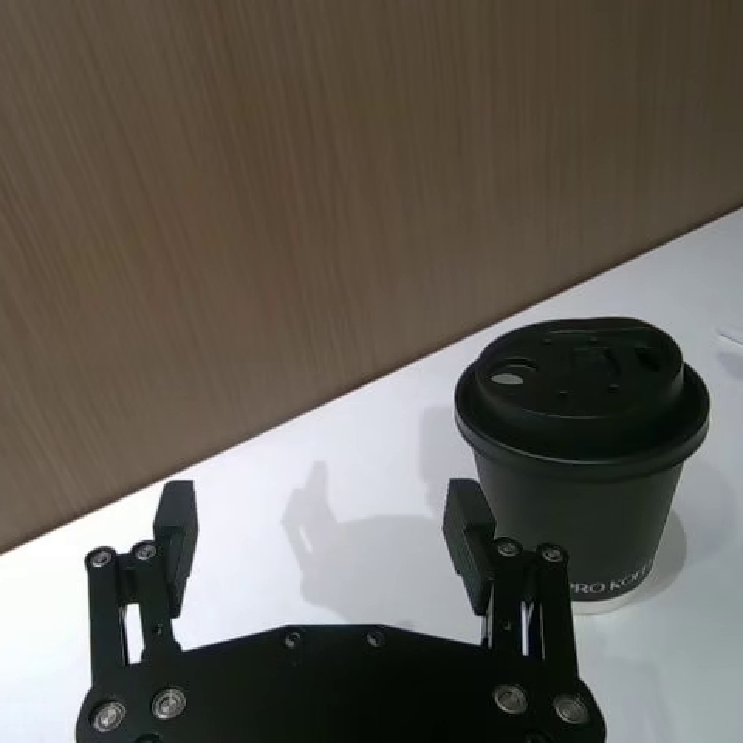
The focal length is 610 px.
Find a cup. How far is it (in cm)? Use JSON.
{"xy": [584, 414], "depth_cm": 20.0}
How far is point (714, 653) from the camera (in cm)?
22.8
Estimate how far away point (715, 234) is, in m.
0.541
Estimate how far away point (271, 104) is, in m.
0.340
